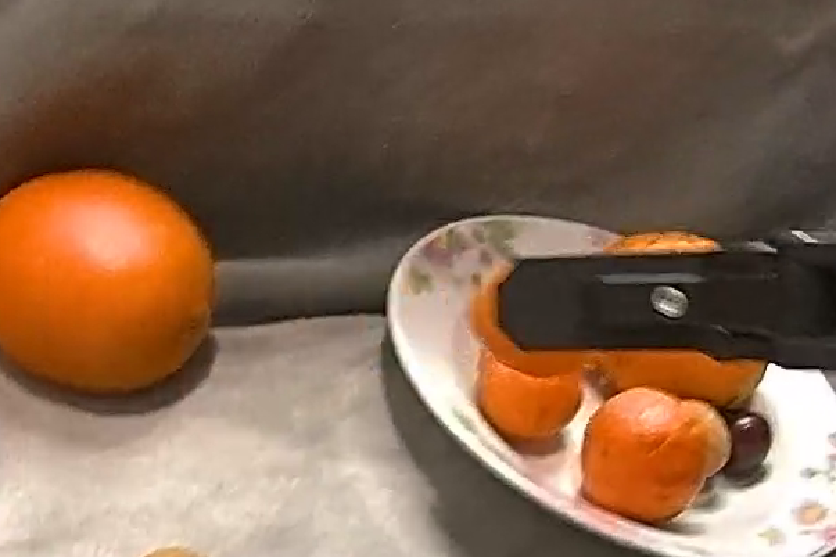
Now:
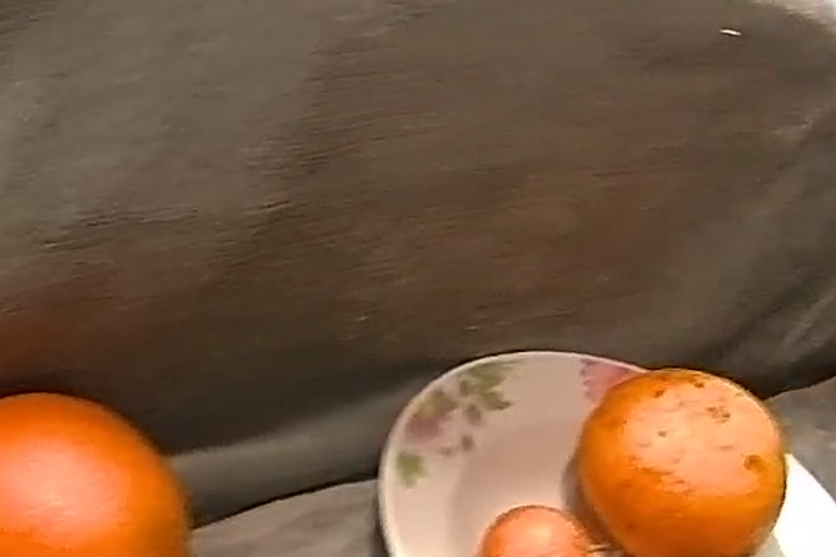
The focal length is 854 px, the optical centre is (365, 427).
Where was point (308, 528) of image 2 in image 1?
[321, 333]
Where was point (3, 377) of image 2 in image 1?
[73, 146]
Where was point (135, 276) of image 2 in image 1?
[192, 67]
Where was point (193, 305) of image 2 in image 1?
[238, 102]
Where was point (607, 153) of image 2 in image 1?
[612, 28]
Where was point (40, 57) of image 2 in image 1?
out of view
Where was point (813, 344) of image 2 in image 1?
hidden
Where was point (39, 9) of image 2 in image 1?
out of view
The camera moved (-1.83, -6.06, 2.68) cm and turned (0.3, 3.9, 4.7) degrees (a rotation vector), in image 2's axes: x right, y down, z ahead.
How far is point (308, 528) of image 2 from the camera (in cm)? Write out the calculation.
In image 1: (321, 333)
Lens distortion: small
Without the rotation = (321, 333) rotated by (-0.3, -3.9, -4.7) degrees = (255, 343)
Shift in y = 343 - 528 = -185 px
Pixels from centre = 343 - 427 = -84 px
Depth = (focal length * move down - pixels from centre * move ahead) / shift = (854 * (-6.06) - (-84) * 2.68) / (-185) = (-5175.24 - (-225.12)) / (-185) = -4950.12 / (-185) = 26.8 cm
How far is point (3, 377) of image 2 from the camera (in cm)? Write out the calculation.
In image 1: (73, 146)
Lens distortion: too large to triangulate
Depth by eye: about 20.0 cm
